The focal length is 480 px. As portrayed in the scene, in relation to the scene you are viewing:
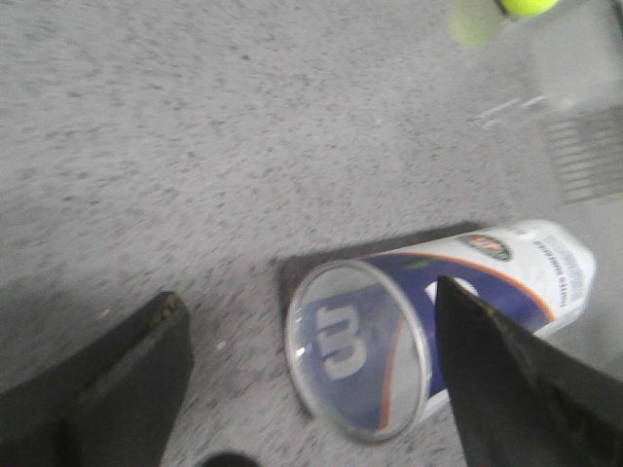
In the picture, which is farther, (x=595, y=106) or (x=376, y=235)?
(x=595, y=106)

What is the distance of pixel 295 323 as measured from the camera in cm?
21.2

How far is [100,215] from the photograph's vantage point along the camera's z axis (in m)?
0.182

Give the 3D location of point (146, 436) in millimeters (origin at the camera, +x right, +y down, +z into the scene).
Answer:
(-31, 42, 90)

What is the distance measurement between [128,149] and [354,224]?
0.129 m

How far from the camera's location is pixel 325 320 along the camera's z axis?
20.3cm

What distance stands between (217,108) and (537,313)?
7.15 inches

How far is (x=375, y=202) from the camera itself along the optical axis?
28.9cm

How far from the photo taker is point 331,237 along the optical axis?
0.258m

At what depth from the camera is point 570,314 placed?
25.8 cm

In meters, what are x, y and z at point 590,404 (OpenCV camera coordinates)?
(0.038, 0.026, 0.065)

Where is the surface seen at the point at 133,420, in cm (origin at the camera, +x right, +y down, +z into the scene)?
(-3.1, 3.7, 8.4)

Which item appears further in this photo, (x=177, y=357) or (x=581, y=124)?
(x=581, y=124)

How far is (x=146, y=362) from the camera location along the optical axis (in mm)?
88

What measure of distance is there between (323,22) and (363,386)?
0.221 metres

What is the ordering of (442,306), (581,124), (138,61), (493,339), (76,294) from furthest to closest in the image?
(581,124) → (138,61) → (76,294) → (442,306) → (493,339)

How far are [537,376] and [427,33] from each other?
0.357 metres

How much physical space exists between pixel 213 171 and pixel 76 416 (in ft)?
0.525

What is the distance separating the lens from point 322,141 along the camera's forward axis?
27.2 cm

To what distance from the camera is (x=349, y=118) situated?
11.57 inches

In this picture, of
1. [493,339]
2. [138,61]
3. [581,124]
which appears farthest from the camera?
[581,124]

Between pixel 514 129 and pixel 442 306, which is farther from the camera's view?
pixel 514 129

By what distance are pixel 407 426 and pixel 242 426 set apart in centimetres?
6.9
